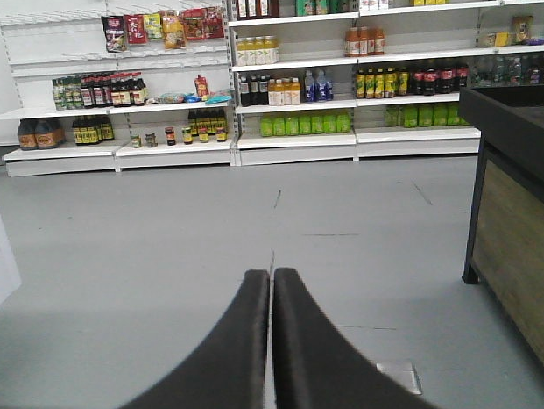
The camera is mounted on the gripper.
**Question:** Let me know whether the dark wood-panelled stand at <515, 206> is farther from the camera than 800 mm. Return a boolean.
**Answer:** true

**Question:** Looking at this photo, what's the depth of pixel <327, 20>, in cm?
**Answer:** From the lens, pixel <327, 20> is about 321.3 cm away.

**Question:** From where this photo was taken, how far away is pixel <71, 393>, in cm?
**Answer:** Measured from the camera, pixel <71, 393> is 134.7 cm away.

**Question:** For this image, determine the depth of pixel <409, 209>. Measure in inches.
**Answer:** The camera sees pixel <409, 209> at a depth of 93.8 in.

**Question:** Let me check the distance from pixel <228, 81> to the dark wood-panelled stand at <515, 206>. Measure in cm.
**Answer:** The distance from pixel <228, 81> to the dark wood-panelled stand at <515, 206> is 263.1 cm.

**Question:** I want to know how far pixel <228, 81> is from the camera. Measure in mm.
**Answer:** Pixel <228, 81> sits 3482 mm from the camera.

